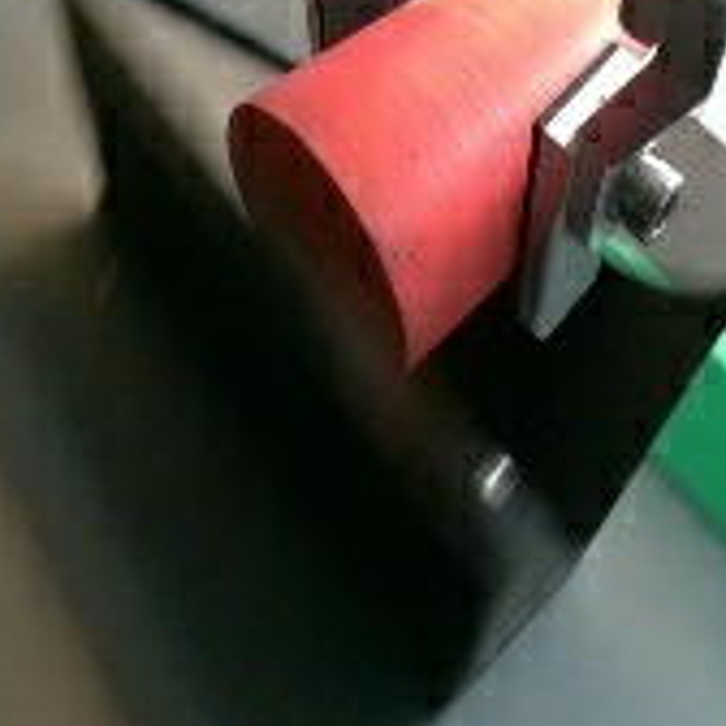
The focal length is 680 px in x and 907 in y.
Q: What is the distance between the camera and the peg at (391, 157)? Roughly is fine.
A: 10 centimeters
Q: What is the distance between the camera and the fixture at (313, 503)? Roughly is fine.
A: 13 centimeters
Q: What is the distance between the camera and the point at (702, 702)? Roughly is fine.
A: 18 centimeters
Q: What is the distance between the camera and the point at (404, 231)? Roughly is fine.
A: 10 centimeters
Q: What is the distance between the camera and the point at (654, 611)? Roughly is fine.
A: 20 centimeters
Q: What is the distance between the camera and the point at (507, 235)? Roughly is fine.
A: 11 centimeters
